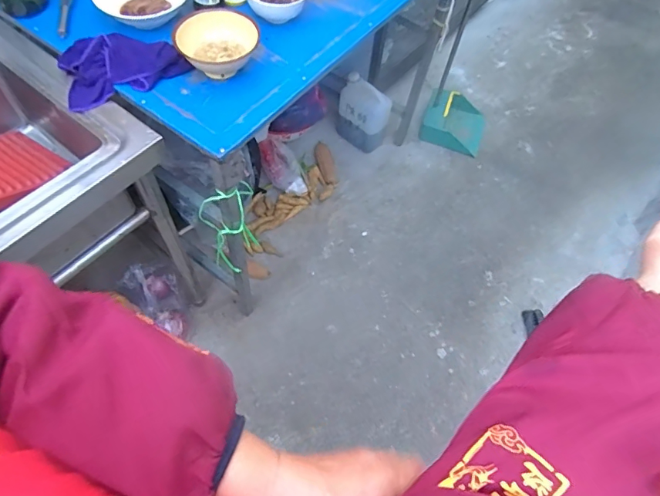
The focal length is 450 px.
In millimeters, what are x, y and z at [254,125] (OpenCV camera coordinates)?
(-137, -223, 809)

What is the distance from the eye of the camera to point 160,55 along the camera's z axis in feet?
2.701

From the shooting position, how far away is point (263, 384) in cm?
128.5

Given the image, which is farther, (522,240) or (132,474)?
(522,240)

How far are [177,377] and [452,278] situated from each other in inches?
53.80

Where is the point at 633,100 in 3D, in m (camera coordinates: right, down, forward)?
(1.362, -0.663, 2.038)

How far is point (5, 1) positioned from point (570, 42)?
7.741ft

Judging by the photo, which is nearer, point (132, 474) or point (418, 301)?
point (132, 474)

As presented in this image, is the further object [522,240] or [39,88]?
[522,240]

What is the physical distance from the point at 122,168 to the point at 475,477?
2.330 ft

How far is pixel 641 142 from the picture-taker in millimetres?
1868

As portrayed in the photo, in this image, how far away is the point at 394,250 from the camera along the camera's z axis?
1.597 m

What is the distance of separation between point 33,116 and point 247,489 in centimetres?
111.9

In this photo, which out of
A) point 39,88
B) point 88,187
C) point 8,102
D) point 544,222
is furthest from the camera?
point 544,222

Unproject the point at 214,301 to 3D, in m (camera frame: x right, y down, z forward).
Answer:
(-0.370, 0.172, 1.443)

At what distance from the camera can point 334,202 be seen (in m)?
1.658

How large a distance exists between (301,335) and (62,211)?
2.662ft

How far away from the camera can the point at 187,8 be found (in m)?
0.911

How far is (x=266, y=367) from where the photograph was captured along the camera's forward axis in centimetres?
132.1

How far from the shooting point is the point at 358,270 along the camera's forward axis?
5.088 feet

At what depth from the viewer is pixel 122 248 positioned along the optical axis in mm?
1295

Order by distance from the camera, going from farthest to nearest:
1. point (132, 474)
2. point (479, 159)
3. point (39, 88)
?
1. point (479, 159)
2. point (39, 88)
3. point (132, 474)

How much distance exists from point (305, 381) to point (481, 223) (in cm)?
87.9
